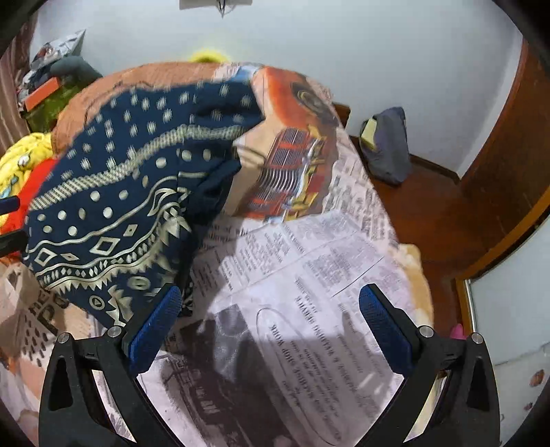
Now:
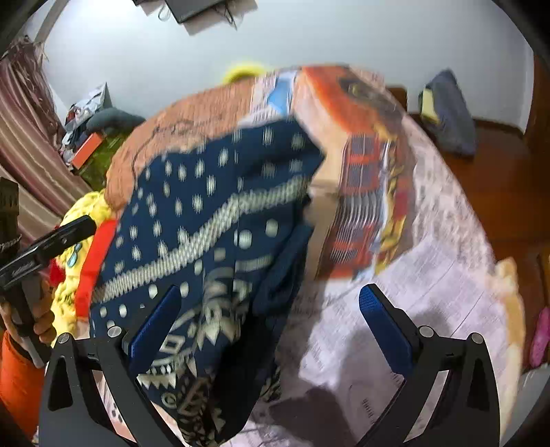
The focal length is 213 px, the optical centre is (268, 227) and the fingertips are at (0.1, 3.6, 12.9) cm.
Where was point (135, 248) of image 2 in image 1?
[85, 160]
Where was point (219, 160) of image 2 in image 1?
[180, 99]
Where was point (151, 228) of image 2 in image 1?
[104, 146]
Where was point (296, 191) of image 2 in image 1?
[235, 134]
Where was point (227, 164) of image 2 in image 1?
[186, 102]
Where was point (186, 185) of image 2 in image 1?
[145, 114]
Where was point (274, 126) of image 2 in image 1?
[231, 85]
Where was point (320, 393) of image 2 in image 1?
[231, 313]
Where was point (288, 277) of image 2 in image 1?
[217, 188]
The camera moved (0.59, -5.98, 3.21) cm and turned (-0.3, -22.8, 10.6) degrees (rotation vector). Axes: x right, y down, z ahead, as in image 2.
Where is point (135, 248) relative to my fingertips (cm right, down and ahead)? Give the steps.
In image 1: (85, 160)
Lens distortion: too large to triangulate
Estimated depth ≈ 17.5 cm
Right of the camera ≈ -12.8 cm
Down from the camera ≈ 2.0 cm
From the fingertips = (right, down, depth) − fingertips = (-12.8, 2.0, 17.5) − (0.1, 3.6, 12.9) = (-12.9, -1.6, 4.6) cm
Between the fingers? no
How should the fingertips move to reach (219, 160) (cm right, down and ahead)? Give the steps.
In image 1: (180, 99)
Lens distortion: too large to triangulate
Estimated depth ≈ 16.6 cm
Right of the camera ≈ -4.0 cm
Down from the camera ≈ -5.5 cm
From the fingertips = (right, down, depth) − fingertips = (-4.0, -5.5, 16.6) − (0.1, 3.6, 12.9) = (-4.1, -9.1, 3.7) cm
Between the fingers? no
